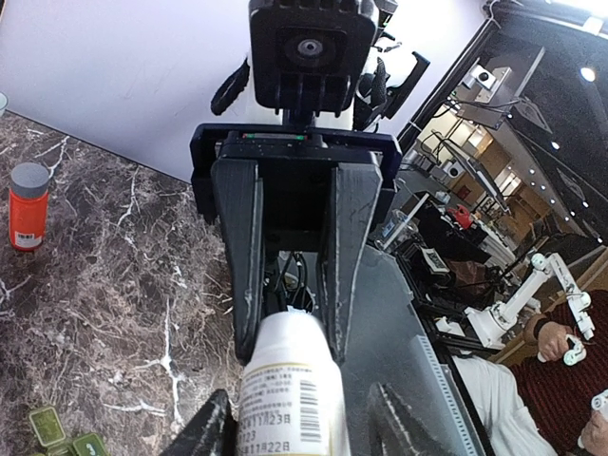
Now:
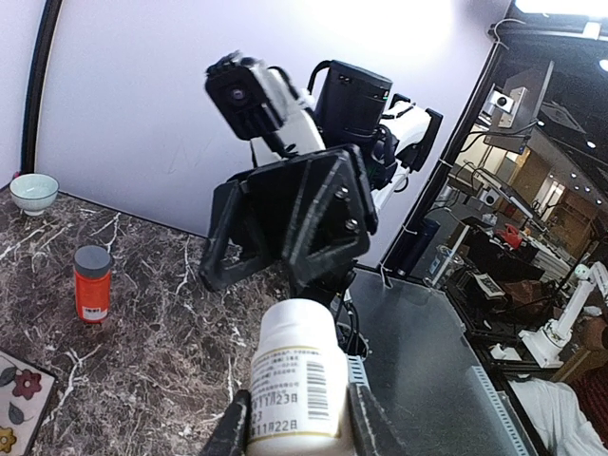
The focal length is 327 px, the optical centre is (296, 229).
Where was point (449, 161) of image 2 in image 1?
[420, 125]
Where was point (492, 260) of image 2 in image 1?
[441, 237]
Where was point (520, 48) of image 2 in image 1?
[511, 30]
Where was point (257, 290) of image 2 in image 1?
[204, 229]
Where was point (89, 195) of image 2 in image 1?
[39, 115]
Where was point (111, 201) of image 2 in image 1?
[61, 124]
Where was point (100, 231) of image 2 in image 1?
[45, 153]
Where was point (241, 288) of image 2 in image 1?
[187, 225]
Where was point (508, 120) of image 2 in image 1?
[487, 96]
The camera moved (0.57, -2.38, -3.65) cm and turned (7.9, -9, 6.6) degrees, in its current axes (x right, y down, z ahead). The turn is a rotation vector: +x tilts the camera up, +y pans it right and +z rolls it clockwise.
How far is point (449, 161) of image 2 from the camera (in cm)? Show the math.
In image 1: (420, 125)
Lens distortion: too large to triangulate
Depth: about 74.7 cm
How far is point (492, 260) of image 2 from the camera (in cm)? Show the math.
In image 1: (441, 237)
Lens distortion: too large to triangulate
Depth: about 307.1 cm
